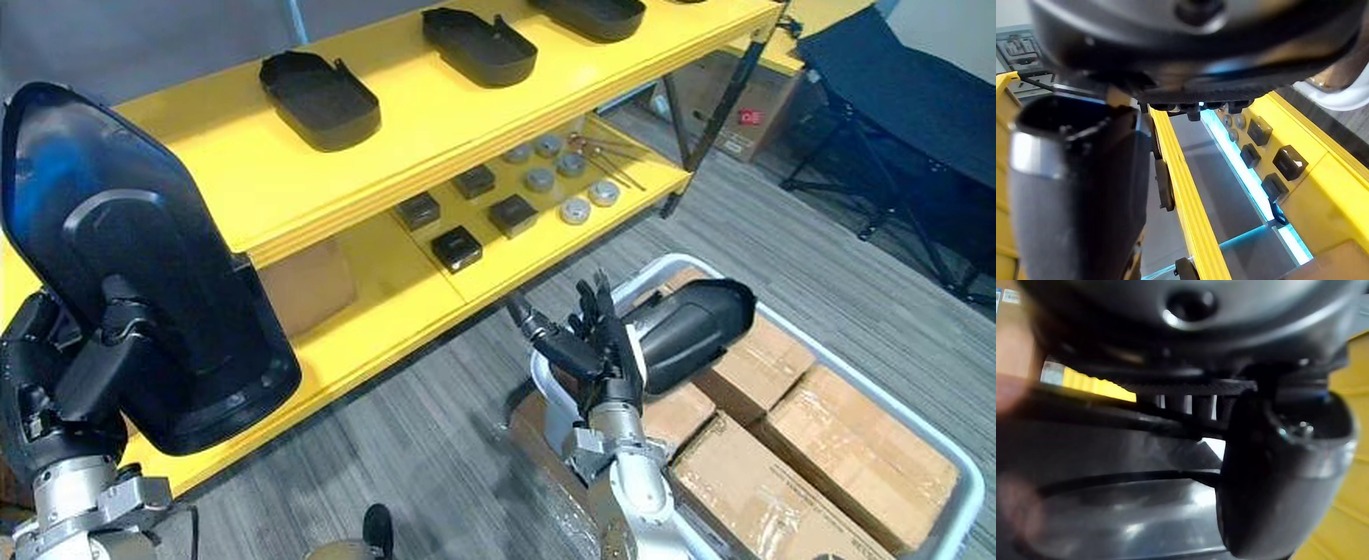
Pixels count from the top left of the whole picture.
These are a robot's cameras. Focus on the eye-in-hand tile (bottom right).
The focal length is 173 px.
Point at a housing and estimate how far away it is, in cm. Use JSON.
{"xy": [1171, 303], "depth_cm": 4.0}
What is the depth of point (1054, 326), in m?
0.046
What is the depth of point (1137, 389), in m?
0.067
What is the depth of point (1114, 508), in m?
0.112
